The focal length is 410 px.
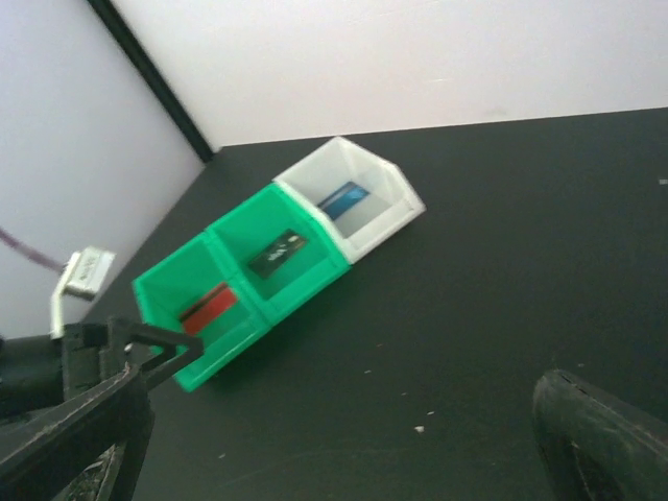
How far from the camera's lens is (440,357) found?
413 millimetres

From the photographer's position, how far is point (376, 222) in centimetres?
50.4

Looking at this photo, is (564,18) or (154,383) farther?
(564,18)

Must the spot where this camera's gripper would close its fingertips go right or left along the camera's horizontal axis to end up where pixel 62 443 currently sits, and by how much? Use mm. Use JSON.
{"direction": "left", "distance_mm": 47}

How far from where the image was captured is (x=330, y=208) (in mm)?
614

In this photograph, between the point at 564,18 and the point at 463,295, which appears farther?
the point at 564,18

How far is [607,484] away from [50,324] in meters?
0.829

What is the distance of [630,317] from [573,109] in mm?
338

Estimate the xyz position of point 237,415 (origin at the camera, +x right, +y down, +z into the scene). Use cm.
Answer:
(-10.3, 18.3, 45.5)

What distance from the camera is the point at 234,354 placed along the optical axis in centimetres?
48.0

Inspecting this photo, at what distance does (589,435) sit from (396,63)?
63.8cm

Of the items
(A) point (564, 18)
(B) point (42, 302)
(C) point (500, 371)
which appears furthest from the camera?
(B) point (42, 302)

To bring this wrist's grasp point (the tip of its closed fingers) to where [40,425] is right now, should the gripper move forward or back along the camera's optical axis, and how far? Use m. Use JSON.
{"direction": "back", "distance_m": 0.028}

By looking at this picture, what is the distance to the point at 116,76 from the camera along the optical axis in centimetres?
77.8

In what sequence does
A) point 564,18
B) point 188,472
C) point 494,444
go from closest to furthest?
1. point 494,444
2. point 188,472
3. point 564,18

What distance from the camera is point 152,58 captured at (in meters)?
0.811

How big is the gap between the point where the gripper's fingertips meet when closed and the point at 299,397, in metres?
0.370

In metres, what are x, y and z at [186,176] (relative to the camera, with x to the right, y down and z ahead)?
(-0.329, -0.172, 0.933)

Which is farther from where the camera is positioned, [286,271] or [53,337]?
[286,271]

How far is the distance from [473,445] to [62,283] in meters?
0.365

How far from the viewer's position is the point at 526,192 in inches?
20.25

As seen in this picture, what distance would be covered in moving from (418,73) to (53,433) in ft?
2.162

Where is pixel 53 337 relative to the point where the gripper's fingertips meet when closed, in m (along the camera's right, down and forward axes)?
(-0.217, 0.033, 0.217)

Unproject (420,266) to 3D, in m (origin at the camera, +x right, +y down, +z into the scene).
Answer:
(0.110, 0.018, 0.499)

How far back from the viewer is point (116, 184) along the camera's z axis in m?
0.790

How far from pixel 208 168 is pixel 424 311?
0.625 meters

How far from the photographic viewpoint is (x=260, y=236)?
63.6cm
